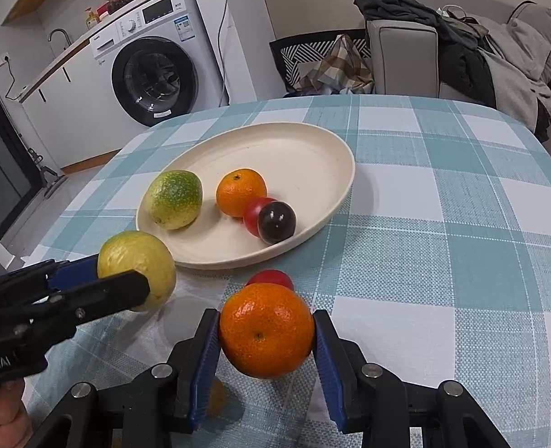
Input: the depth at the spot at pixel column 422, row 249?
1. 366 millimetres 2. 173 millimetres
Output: 2.
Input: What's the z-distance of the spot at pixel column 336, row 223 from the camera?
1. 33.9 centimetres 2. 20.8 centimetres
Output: 2.
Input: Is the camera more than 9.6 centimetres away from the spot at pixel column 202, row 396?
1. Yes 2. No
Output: 2.
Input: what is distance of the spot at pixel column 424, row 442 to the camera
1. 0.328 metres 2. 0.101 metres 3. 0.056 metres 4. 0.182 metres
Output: 3.
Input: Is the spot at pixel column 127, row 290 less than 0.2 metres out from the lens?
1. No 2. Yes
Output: 2.
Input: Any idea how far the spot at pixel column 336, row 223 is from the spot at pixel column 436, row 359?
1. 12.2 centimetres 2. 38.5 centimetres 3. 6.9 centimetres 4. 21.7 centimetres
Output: 1.
